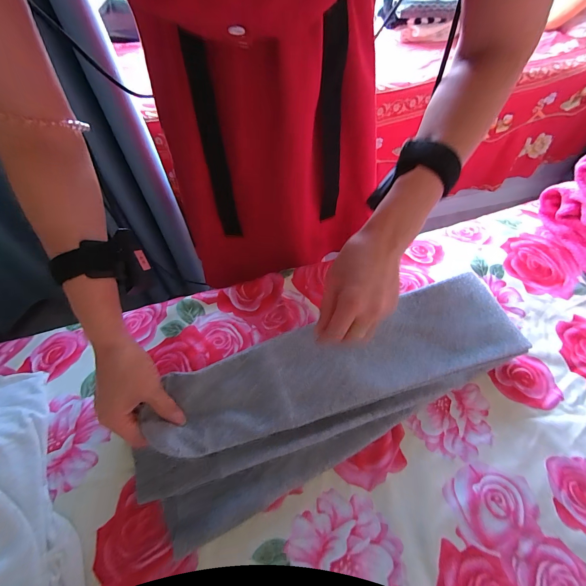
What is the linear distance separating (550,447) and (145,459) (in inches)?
18.52

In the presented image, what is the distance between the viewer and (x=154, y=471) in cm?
30.9

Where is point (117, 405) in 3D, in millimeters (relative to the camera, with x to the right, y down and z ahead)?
(-165, 106, 272)

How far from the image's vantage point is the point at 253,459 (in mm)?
308

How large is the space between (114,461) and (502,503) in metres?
0.43

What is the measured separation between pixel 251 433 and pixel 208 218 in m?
0.34

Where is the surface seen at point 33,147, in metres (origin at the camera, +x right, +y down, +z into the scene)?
(-0.215, -0.121, 0.240)

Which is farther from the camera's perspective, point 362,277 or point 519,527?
point 519,527

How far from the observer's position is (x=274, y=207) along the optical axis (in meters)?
0.47

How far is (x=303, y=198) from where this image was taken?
47.5cm

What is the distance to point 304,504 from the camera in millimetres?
311

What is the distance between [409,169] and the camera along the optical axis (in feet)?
0.87

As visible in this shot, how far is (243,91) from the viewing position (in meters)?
0.34

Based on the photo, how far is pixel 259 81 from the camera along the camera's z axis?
1.104 feet

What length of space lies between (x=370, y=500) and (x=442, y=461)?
0.320ft

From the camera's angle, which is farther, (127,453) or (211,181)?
(211,181)

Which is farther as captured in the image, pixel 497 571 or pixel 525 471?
pixel 525 471

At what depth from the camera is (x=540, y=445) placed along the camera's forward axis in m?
0.35

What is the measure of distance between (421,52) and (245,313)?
42.51 inches

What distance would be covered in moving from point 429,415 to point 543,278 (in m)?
0.32

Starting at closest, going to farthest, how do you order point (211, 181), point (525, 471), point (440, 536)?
point (440, 536) < point (525, 471) < point (211, 181)

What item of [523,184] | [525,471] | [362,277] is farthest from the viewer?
[523,184]

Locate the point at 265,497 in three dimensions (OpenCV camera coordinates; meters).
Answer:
(-0.029, 0.212, 0.298)
